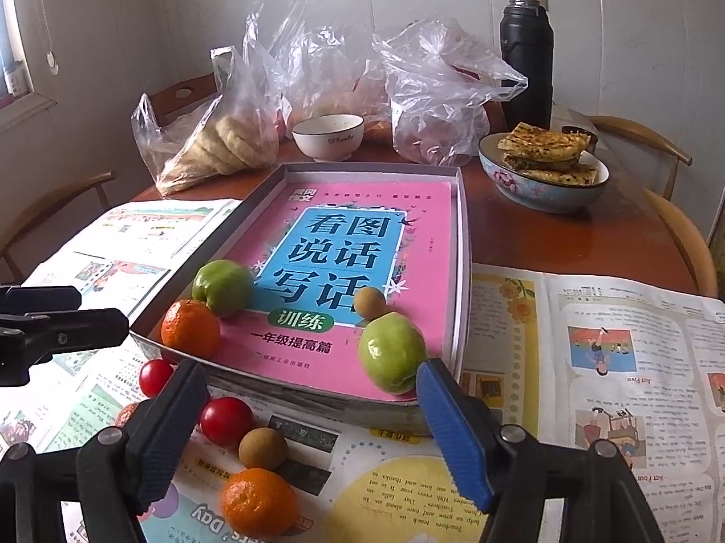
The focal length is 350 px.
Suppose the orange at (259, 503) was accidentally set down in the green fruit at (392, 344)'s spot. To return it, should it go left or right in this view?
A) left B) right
A)
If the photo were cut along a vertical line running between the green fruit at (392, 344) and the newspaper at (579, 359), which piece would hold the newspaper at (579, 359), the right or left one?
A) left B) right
B)
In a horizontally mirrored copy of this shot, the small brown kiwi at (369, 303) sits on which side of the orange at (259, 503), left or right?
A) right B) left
B)
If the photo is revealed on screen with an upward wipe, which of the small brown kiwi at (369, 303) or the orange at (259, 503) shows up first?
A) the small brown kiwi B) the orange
B)
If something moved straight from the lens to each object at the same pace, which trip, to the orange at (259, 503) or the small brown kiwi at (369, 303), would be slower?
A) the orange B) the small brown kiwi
B)
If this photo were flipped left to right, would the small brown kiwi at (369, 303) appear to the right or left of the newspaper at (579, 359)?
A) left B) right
B)
